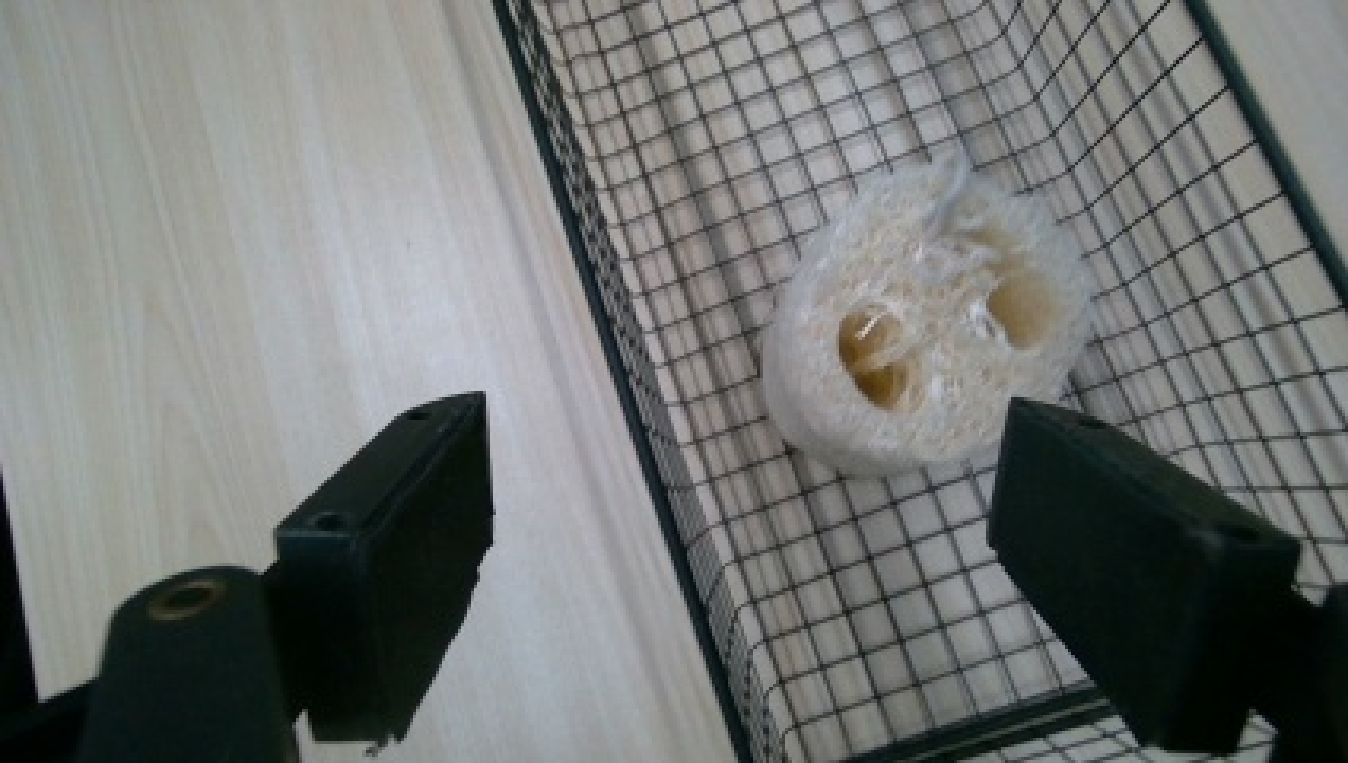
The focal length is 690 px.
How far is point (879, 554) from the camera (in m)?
0.21
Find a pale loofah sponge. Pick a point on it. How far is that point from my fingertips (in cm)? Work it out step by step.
Where the fingertips would meet: at (727, 421), depth: about 11.2 cm
Pale loofah sponge: at (933, 300), depth: about 14.3 cm
Forward = object depth - fingertip depth = 14.3 - 11.2 = 3.1 cm
Right of the fingertips: about 4.5 cm
Down from the fingertips: about -2.3 cm
Straight-line distance = sqrt(forward^2 + right^2 + down^2) = sqrt(3.1^2 + 4.5^2 + (-2.3)^2) = 5.9 cm
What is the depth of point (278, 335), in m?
0.25
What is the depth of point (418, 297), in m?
0.24
